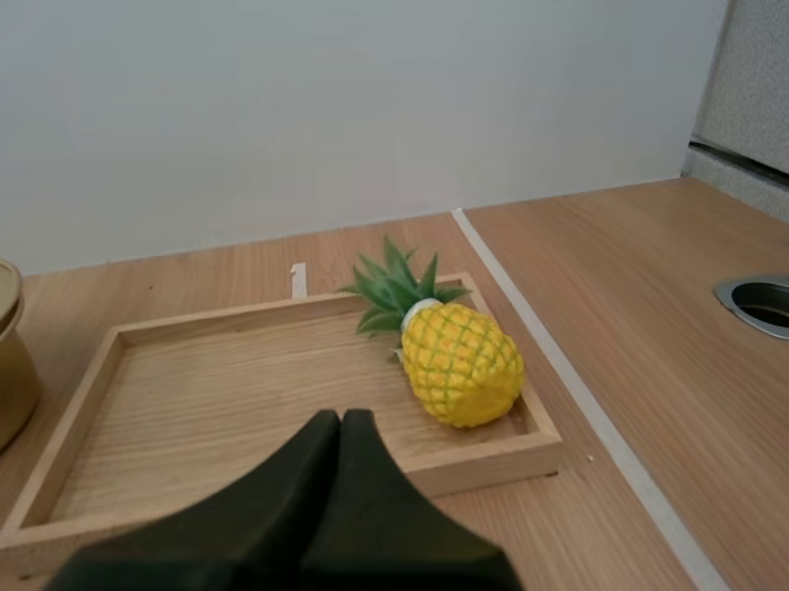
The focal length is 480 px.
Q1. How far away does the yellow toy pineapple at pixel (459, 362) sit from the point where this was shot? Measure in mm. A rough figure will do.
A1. 227

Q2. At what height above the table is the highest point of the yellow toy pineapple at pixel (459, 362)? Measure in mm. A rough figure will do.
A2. 67

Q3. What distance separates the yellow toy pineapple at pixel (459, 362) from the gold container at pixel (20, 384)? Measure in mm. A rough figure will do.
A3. 264

